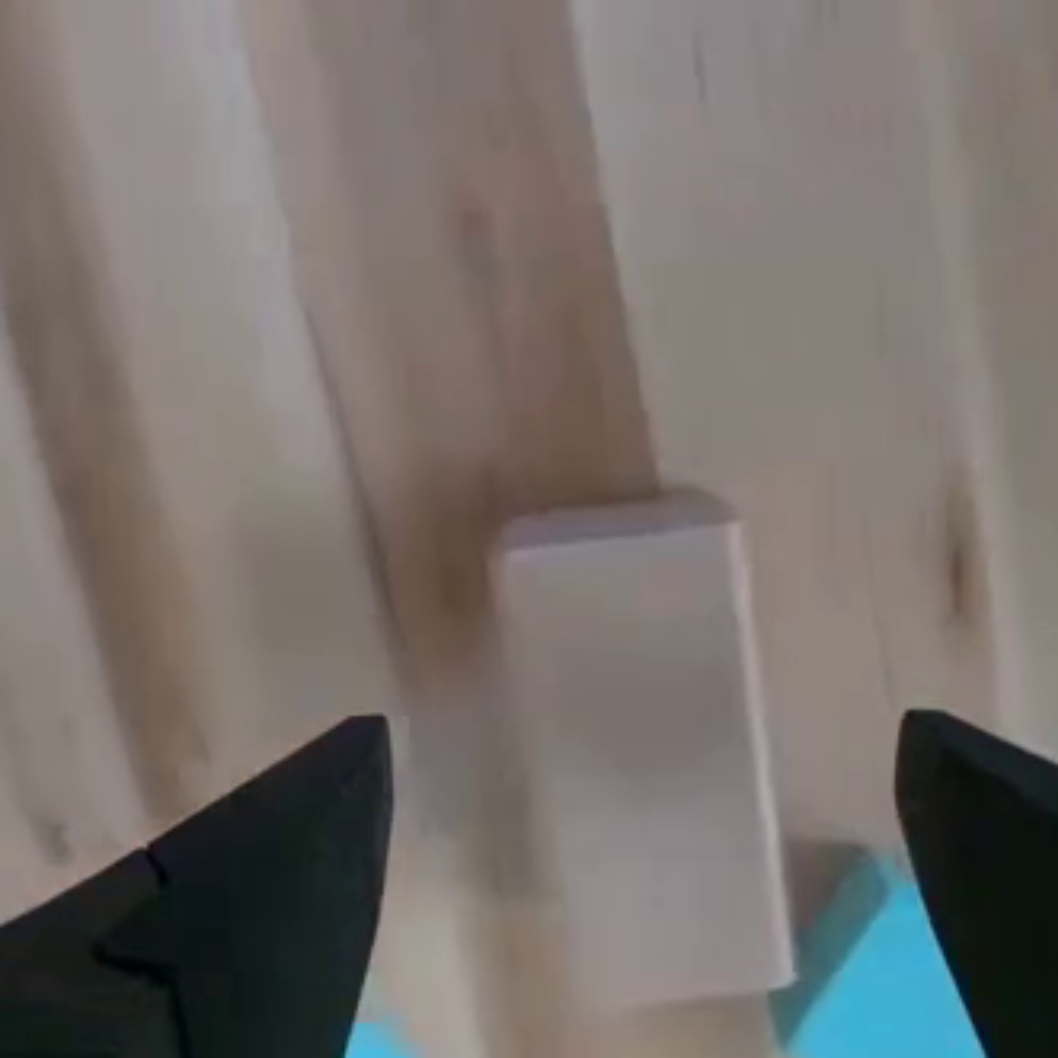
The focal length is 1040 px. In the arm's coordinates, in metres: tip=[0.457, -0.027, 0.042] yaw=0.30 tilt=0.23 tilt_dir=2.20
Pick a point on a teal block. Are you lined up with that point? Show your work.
Teal block: at (874, 1021)
Spot straight below the gripper: (655, 704)
Offset right in the picture ≈ 0.032 m
Offset up in the picture ≈ -0.051 m
Picture right, in the arm's axes = (cos(yaw), sin(yaw)) = (cos(0.30), sin(0.30)) = (0.955, 0.296)
Picture up, in the arm's axes = (-sin(yaw), cos(yaw)) = (-0.296, 0.955)
Move = offset right · picture right + offset up · picture up = 0.032 · (0.955, 0.296) + (-0.051) · (-0.296, 0.955) = (0.046, -0.039) m
New position = tip + move = (0.457, -0.027) + (0.046, -0.039) = (0.503, -0.066) m
Length of the move = √(0.046² + (-0.039)²) = 0.060 m
Lined up (within 0.02 m)? 0.060 ≥ 0.02, so no
